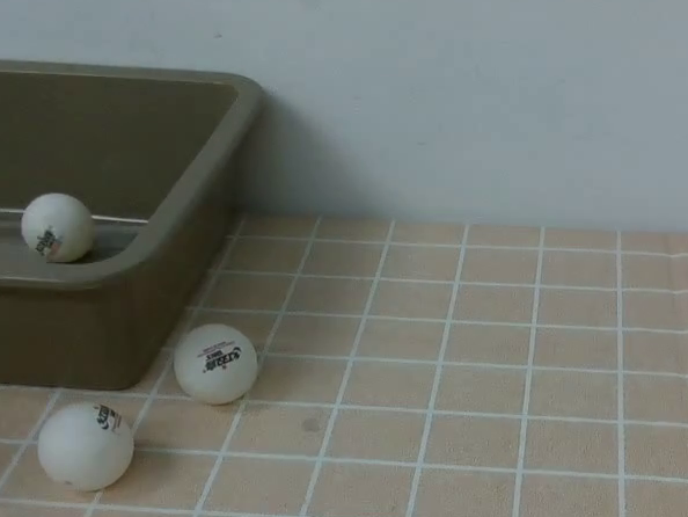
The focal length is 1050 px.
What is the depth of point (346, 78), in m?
0.619
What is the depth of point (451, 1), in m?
0.582
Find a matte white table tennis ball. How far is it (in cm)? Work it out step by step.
Location: (214, 361)
Opposite edges: (174, 364), (257, 364)
Apparent size = 257 - 174 = 83 px
Physical size ≈ 3.9 cm
Depth = focal length * physical size / apparent size = 1050 * 3.9 / 83 = 49.3 cm
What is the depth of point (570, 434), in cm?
51.3
